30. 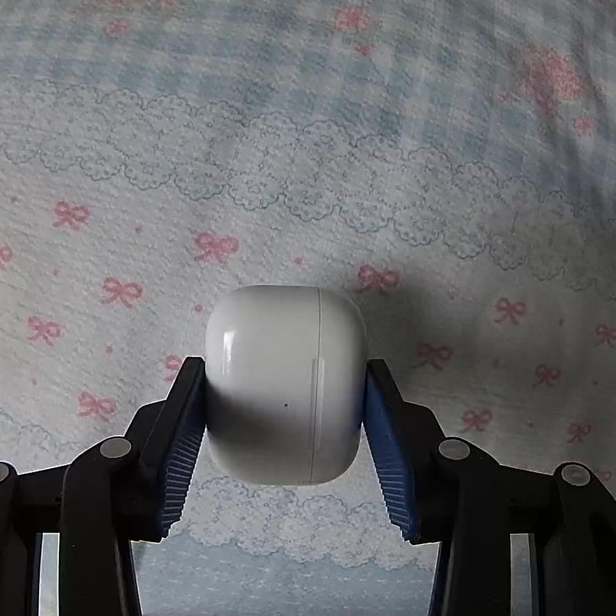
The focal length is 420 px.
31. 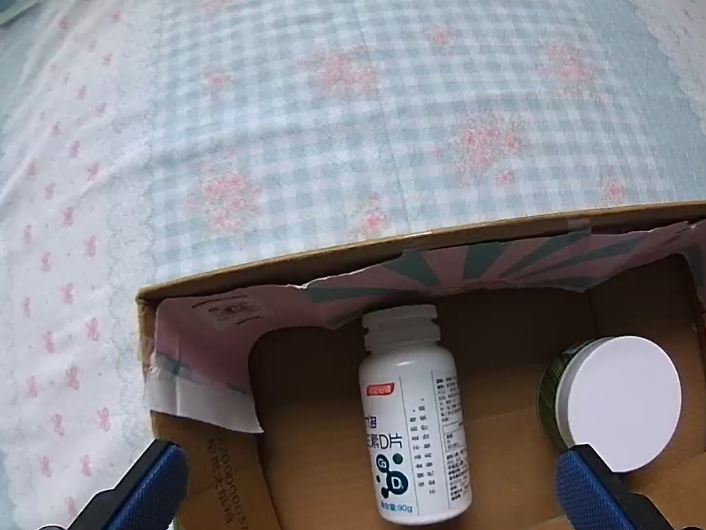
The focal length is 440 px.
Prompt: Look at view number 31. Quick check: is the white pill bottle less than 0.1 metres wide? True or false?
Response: true

